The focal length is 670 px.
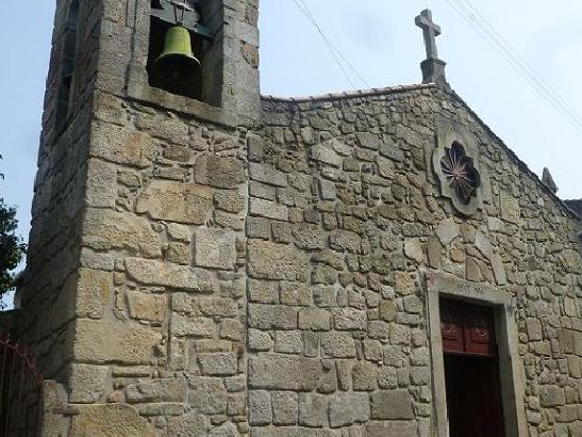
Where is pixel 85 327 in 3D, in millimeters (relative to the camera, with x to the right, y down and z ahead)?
(-1402, 745, 4586)

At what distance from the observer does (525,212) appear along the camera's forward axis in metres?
8.20

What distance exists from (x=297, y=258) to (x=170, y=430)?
1.82 metres

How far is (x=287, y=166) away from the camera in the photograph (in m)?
6.06

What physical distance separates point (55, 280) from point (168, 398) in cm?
133

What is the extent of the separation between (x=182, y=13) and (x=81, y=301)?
2910 mm

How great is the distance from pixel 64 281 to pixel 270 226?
1733 millimetres

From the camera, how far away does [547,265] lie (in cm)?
816

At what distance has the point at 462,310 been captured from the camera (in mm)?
7125

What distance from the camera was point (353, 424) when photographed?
5674mm

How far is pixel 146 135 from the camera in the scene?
17.5 feet

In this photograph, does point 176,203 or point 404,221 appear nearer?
point 176,203

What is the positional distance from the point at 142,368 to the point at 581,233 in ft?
44.3

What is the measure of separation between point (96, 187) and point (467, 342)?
13.8 ft

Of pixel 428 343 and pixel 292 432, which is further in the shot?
pixel 428 343

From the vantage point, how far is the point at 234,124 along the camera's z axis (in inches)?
230

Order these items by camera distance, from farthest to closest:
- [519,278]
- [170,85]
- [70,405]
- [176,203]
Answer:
[519,278] → [170,85] → [176,203] → [70,405]

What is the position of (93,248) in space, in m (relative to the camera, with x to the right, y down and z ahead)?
(-1.41, 0.22, 4.79)

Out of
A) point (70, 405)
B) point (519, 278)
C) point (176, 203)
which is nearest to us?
point (70, 405)

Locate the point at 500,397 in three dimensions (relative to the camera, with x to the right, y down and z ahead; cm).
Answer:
(224, 190, 713)

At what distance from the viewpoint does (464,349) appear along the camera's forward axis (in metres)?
7.00

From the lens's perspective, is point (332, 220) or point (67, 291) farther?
point (332, 220)

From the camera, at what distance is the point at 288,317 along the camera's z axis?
18.3 feet
